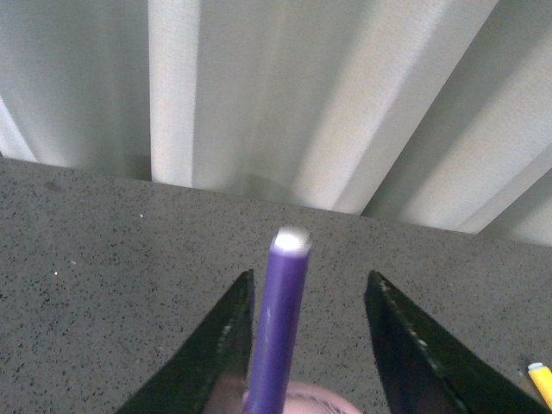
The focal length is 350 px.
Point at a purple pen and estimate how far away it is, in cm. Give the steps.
Pixel: (274, 354)
Edges: (259, 318), (297, 324)
Apparent span = √((297 − 259)² + (324 − 318)²) = 38 px
True span ≈ 1.1 cm
Distance = focal length × true span / apparent span = 350 × 1.1 / 38 = 10.1 cm
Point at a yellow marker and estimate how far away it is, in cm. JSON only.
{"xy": [536, 373], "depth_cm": 30.0}
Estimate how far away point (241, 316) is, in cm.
7.8
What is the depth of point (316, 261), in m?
0.33
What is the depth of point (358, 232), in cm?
37.7
